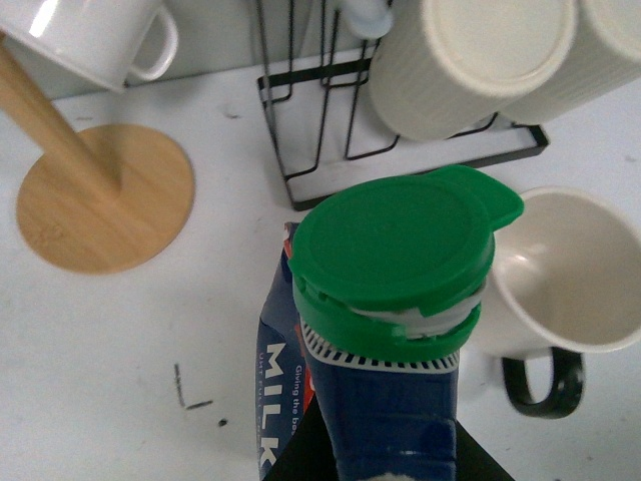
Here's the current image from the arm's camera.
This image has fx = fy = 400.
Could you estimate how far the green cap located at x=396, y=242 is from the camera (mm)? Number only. 63
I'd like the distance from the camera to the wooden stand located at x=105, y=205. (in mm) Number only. 289
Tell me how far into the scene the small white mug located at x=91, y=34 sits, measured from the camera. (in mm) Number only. 189
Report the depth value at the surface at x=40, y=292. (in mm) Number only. 276
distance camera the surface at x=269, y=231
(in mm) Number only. 302
